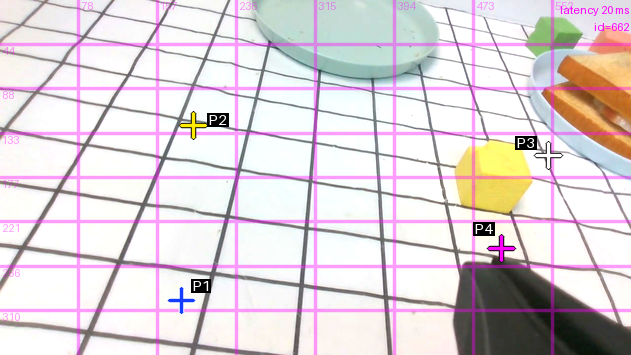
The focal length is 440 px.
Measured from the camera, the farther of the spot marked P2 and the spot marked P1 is the spot marked P2.
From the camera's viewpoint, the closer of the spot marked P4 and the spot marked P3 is the spot marked P4.
